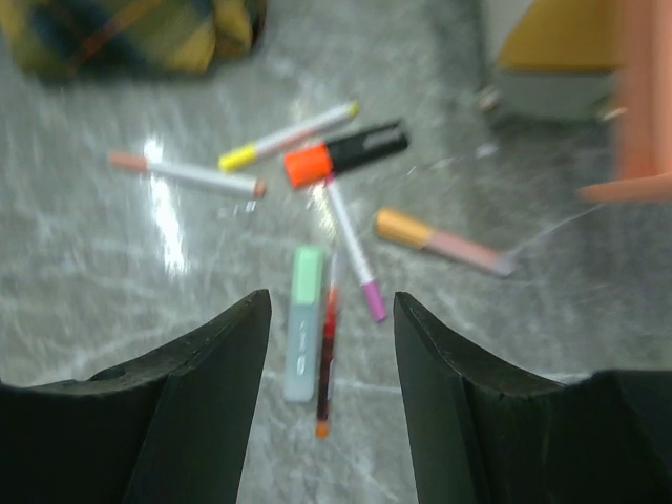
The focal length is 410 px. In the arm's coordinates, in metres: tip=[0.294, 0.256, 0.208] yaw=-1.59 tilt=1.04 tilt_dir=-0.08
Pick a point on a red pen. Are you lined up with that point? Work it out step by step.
Red pen: pixel (332, 299)
Where the gripper would land if lowered vertically: (316, 310)
Error right in the picture ≈ 0.013 m
Error up in the picture ≈ 0.009 m
Picture right, in the arm's axes = (cos(yaw), sin(yaw)) = (cos(-1.59), sin(-1.59)) = (-0.019, -1.000)
Picture up, in the arm's axes = (-sin(yaw), cos(yaw)) = (1.000, -0.019)
Move = error right × picture right + error up × picture up = 0.013 × (-0.019, -1.000) + 0.009 × (1.000, -0.019) = (0.009, -0.013) m
New position = tip + move = (0.294, 0.256) + (0.009, -0.013) = (0.303, 0.243) m
Distance to move = √(0.009² + (-0.013)²) = 0.016 m
Lined up (within 0.02 m)? 0.016 < 0.02, so yes
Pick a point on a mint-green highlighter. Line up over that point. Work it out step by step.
Mint-green highlighter: pixel (309, 257)
Where the gripper would land if lowered vertically: (316, 310)
Error right in the picture ≈ -0.006 m
Error up in the picture ≈ 0.041 m
Picture right, in the arm's axes = (cos(yaw), sin(yaw)) = (cos(-1.59), sin(-1.59)) = (-0.019, -1.000)
Picture up, in the arm's axes = (-sin(yaw), cos(yaw)) = (1.000, -0.019)
Move = error right × picture right + error up × picture up = -0.006 × (-0.019, -1.000) + 0.041 × (1.000, -0.019) = (0.041, 0.005) m
New position = tip + move = (0.294, 0.256) + (0.041, 0.005) = (0.335, 0.261) m
Distance to move = √(0.041² + 0.005²) = 0.041 m
Lined up to begin with (within 0.02 m)? 0.041 ≥ 0.02, so no
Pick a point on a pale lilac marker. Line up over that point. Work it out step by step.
Pale lilac marker: pixel (358, 259)
Where the gripper would land if lowered vertically: (316, 310)
Error right in the picture ≈ 0.033 m
Error up in the picture ≈ 0.041 m
Picture right, in the arm's axes = (cos(yaw), sin(yaw)) = (cos(-1.59), sin(-1.59)) = (-0.019, -1.000)
Picture up, in the arm's axes = (-sin(yaw), cos(yaw)) = (1.000, -0.019)
Move = error right × picture right + error up × picture up = 0.033 × (-0.019, -1.000) + 0.041 × (1.000, -0.019) = (0.040, -0.034) m
New position = tip + move = (0.294, 0.256) + (0.040, -0.034) = (0.334, 0.222) m
Distance to move = √(0.040² + (-0.034)²) = 0.052 m
Lined up to begin with (within 0.02 m)? 0.052 ≥ 0.02, so no
